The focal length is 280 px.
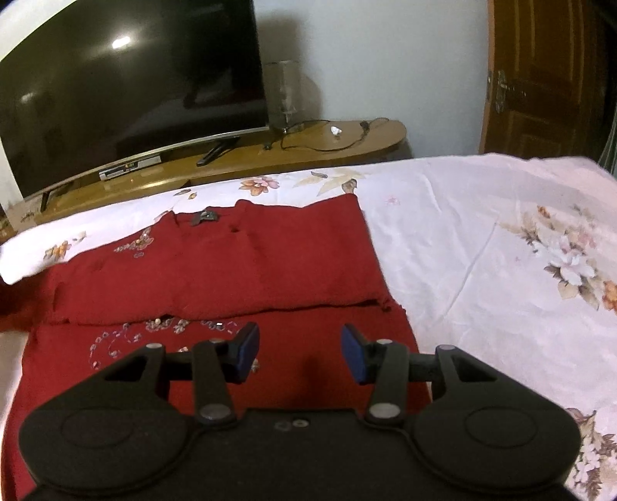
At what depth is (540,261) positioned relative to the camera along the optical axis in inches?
10.75

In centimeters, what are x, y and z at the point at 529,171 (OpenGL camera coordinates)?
(51.1, 20.2, -46.1)

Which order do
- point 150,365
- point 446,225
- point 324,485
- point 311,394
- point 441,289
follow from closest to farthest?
point 324,485
point 150,365
point 311,394
point 441,289
point 446,225

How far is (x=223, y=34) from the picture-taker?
0.624m

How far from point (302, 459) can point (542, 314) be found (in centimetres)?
31.0

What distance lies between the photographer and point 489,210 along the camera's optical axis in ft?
1.193

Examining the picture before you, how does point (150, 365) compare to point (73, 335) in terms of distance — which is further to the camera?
point (73, 335)

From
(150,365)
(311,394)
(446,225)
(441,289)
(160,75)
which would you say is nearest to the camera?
(150,365)

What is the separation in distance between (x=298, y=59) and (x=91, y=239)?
0.954 meters

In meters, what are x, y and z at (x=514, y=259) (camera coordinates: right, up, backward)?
(0.266, 0.003, -0.283)

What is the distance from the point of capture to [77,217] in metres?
0.480

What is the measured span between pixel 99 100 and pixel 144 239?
76.8cm

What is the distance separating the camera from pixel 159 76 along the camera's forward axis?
0.686 meters

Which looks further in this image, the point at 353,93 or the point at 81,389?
the point at 353,93

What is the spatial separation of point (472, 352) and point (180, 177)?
0.861 metres

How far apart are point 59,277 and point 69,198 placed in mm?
844

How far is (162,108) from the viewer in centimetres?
76.2

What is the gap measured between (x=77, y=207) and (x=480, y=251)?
1.181 m

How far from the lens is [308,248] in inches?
12.55

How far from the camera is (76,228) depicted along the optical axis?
1.455 ft

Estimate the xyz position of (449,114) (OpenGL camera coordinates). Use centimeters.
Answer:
(67.3, 66.7, -104.1)

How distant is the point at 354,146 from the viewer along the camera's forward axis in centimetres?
83.8

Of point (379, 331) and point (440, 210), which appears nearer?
point (379, 331)
